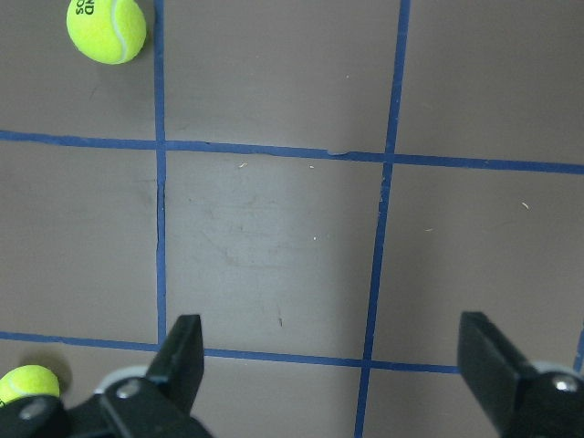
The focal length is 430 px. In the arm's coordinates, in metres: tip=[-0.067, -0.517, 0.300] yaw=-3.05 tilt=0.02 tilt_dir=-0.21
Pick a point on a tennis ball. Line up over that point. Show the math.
Tennis ball: pixel (106, 29)
Where the gripper would land: (322, 198)
Gap right in the picture: about -0.184 m
Gap up in the picture: about 0.160 m
Picture right, in the arm's axes = (cos(yaw), sin(yaw)) = (cos(-3.05), sin(-3.05)) = (-0.996, -0.091)
Picture up, in the arm's axes = (-sin(yaw), cos(yaw)) = (0.091, -0.996)
Move = gap right * picture right + gap up * picture up = -0.184 * (-0.996, -0.091) + 0.160 * (0.091, -0.996) = (0.198, -0.143) m
Goal = tip + move = (-0.067, -0.517) + (0.198, -0.143) = (0.131, -0.660) m
Distance to move = sqrt(0.198^2 + (-0.143)^2) = 0.244 m
Lined up before the move (within 0.02 m)? 0.244 >= 0.02, so no
